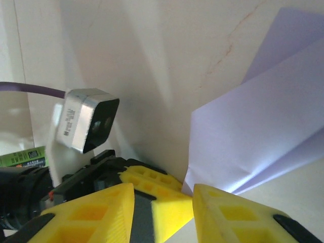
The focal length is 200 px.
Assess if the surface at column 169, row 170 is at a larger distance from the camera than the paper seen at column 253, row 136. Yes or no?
yes
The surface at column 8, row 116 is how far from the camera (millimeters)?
560 mm
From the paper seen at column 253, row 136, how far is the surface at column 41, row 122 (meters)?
0.505 m
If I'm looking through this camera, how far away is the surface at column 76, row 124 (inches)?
5.4 in
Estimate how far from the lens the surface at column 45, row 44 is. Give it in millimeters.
364 mm
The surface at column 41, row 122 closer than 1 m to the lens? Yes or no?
yes
